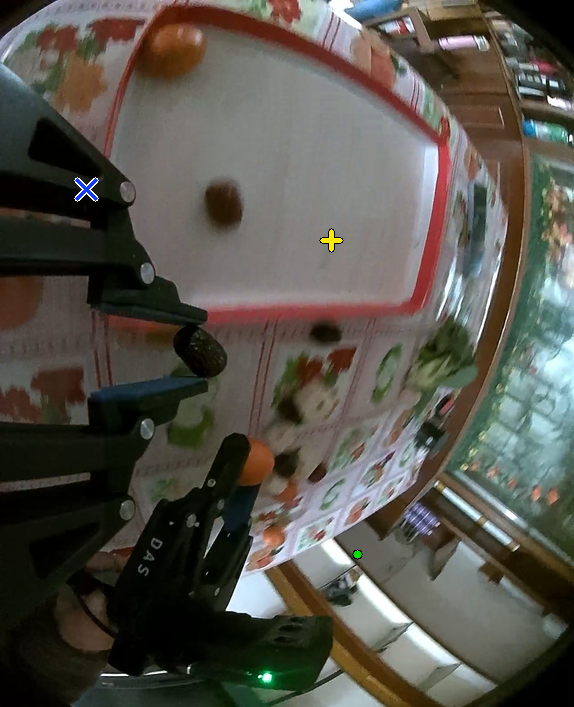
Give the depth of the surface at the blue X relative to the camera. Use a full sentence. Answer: The surface at the blue X lies at roughly 47 mm from the camera.
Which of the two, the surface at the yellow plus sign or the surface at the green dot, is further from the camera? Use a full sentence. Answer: Of the surface at the yellow plus sign and the surface at the green dot, the more remote from the camera is the surface at the green dot.
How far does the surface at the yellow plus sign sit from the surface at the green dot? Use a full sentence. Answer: Taking depth into account, the surface at the green dot and the surface at the yellow plus sign are 1763 mm apart.
